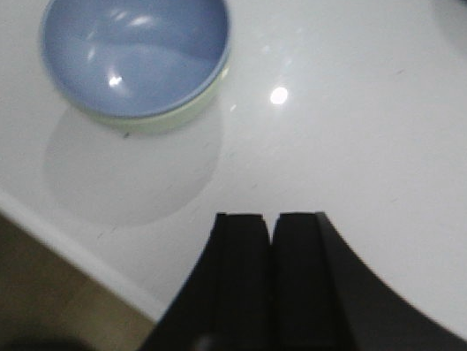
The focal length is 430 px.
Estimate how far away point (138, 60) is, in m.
0.369
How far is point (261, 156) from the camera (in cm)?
35.5
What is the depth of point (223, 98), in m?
0.380
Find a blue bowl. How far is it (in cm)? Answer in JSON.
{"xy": [135, 27], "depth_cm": 37.1}
